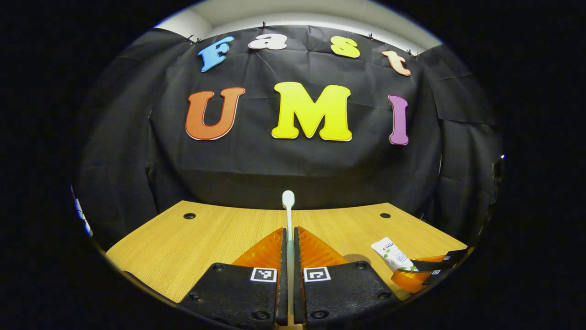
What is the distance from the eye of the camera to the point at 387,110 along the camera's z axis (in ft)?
1.811

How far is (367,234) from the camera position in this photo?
362 millimetres

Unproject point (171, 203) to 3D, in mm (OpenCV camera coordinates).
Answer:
(-629, 205, 552)

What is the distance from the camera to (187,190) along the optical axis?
56.8 centimetres

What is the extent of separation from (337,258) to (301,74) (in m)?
0.739

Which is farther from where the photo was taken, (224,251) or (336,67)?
(336,67)

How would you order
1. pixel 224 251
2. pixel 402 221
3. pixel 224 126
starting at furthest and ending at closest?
pixel 224 126 > pixel 402 221 > pixel 224 251

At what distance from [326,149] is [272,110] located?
29.0 cm

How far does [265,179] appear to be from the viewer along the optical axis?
576mm

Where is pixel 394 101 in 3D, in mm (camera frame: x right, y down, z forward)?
(530, -388, 537)

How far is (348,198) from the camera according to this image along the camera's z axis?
0.618 metres

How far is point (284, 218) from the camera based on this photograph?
501 mm

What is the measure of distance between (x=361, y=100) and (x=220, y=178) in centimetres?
75.2

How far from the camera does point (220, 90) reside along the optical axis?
1.769ft

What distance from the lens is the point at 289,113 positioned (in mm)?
566

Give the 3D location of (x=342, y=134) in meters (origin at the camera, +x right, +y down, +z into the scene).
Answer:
(0.217, -0.167, 0.580)

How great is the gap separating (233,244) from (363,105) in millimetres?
790

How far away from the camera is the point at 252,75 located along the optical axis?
0.548 m

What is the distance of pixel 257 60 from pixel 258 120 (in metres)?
0.408

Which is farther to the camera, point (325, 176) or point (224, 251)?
point (325, 176)

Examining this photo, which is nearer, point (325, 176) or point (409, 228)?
point (409, 228)

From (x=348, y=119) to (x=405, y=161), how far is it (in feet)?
1.294

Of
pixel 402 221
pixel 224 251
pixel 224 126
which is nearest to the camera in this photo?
pixel 224 251
